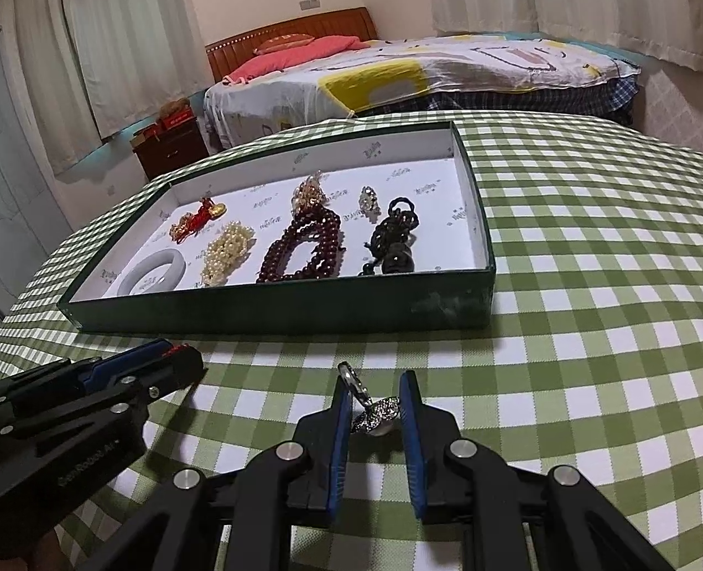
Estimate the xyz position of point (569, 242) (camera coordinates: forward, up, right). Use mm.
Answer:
(172, 27, 130)

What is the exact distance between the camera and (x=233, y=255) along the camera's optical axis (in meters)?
0.226

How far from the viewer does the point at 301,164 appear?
32.0 cm

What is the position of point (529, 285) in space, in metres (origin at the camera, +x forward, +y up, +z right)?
(0.156, 0.001, 0.090)

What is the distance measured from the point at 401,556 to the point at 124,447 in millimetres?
96

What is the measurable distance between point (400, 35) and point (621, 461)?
2832 millimetres

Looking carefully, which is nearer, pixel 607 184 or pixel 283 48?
pixel 607 184

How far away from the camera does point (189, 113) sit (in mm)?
1823

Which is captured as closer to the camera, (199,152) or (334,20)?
(199,152)

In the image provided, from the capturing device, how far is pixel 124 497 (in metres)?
0.112

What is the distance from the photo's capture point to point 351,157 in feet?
1.007

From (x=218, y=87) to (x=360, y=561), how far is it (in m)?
2.462

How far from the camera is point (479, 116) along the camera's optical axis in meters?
0.453

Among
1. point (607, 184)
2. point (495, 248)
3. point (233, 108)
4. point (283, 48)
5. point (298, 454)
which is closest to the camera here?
point (298, 454)

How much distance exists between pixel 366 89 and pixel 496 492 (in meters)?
0.638

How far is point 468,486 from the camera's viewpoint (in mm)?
64

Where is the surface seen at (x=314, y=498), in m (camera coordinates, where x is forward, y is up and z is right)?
(0.063, -0.046, -0.009)

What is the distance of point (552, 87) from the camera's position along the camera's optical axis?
71.3 cm

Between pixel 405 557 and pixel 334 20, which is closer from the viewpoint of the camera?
pixel 405 557

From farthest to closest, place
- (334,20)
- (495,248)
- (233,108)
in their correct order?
(334,20), (233,108), (495,248)

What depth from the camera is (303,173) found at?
32.5 centimetres

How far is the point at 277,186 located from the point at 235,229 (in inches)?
4.12

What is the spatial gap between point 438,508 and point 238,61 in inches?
106.12
